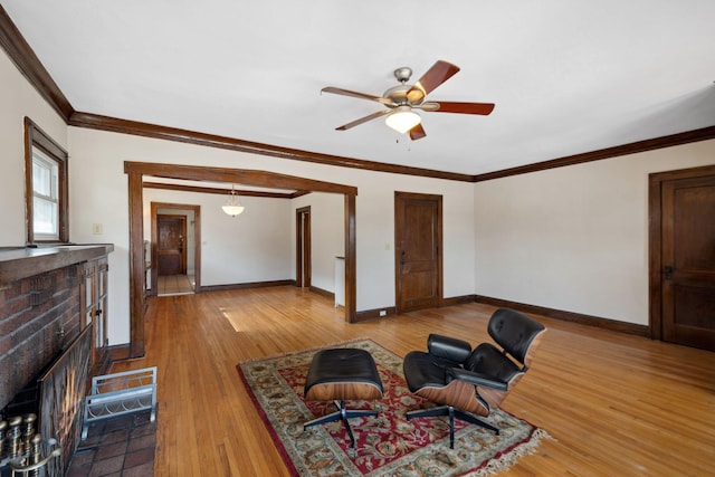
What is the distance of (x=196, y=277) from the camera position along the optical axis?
7359 mm

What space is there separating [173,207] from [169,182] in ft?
2.34

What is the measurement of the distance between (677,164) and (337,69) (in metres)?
4.43

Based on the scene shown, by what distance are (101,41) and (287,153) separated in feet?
8.13

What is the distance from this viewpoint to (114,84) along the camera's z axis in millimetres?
2588

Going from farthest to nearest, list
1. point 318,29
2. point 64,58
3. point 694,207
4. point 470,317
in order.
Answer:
1. point 470,317
2. point 694,207
3. point 64,58
4. point 318,29

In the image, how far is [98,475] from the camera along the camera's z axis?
180 cm

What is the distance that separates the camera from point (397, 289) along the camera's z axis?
18.1ft

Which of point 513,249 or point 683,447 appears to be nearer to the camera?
point 683,447

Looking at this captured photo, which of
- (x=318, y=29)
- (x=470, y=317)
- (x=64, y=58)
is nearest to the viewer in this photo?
(x=318, y=29)

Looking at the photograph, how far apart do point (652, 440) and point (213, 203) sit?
8.10 meters

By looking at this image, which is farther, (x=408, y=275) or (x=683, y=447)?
(x=408, y=275)

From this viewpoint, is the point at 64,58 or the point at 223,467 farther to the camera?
the point at 64,58

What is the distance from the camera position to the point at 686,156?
3805mm

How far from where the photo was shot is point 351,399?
6.71 ft

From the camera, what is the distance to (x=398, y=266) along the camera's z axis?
5.51m

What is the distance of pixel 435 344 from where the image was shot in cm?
258

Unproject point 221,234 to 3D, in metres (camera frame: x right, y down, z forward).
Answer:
(-3.37, -0.11, 7.71)

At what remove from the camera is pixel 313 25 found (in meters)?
1.84

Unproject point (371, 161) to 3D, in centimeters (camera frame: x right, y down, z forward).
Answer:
(23, -128, 517)

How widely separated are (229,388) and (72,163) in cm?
285

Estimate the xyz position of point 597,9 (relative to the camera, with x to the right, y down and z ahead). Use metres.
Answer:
(1.34, -1.28, 1.73)

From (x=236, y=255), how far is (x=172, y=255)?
499cm
